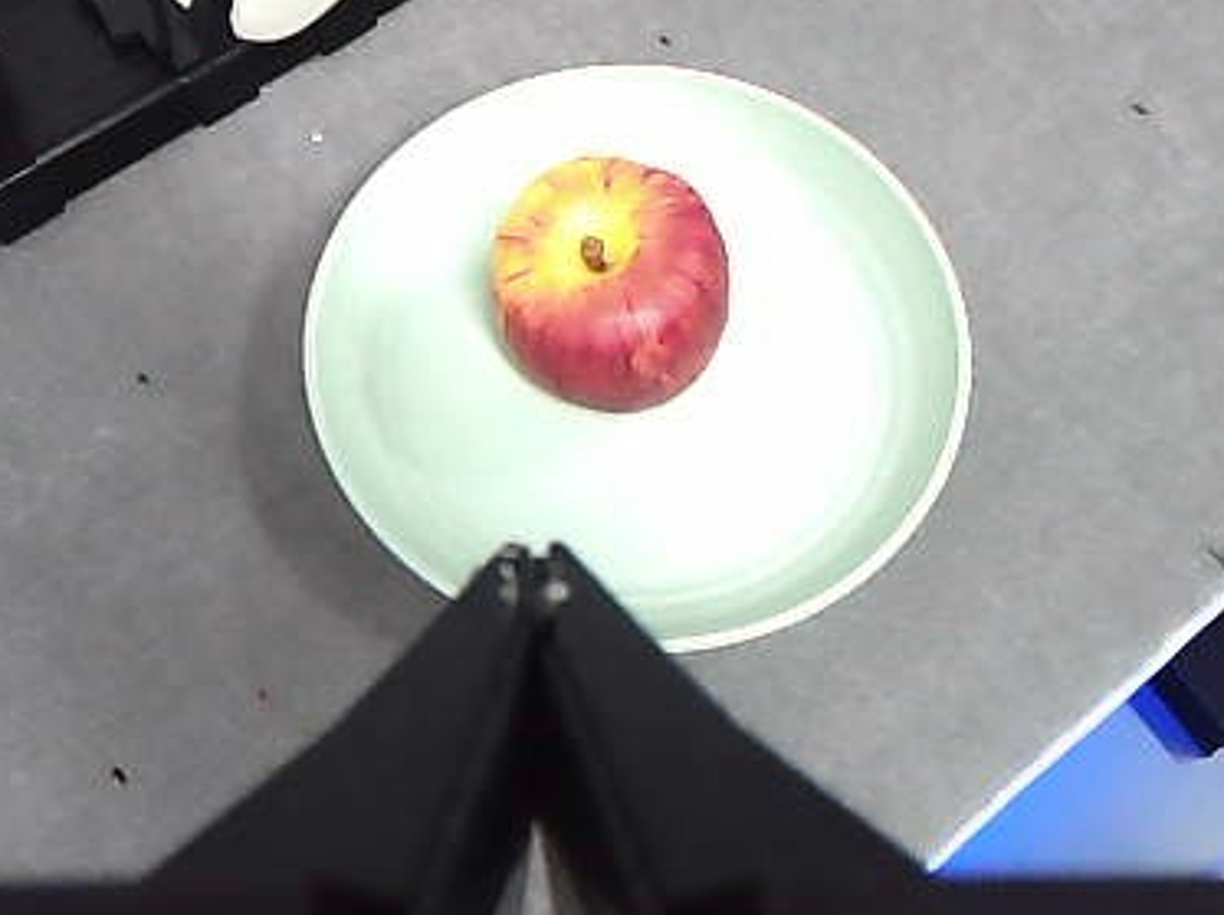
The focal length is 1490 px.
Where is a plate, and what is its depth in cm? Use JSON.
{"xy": [730, 506], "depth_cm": 44.2}
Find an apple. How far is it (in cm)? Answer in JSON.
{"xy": [608, 250], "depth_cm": 41.7}
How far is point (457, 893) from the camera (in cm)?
8.9
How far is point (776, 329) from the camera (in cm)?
47.1
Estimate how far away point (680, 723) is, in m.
0.10
